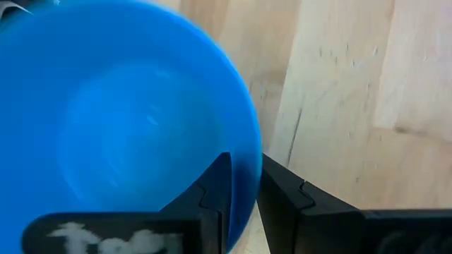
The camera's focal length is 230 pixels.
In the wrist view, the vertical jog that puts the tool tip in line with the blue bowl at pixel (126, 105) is 20 mm up.
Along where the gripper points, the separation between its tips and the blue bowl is 34 mm.
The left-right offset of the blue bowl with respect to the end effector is 68 mm to the left.
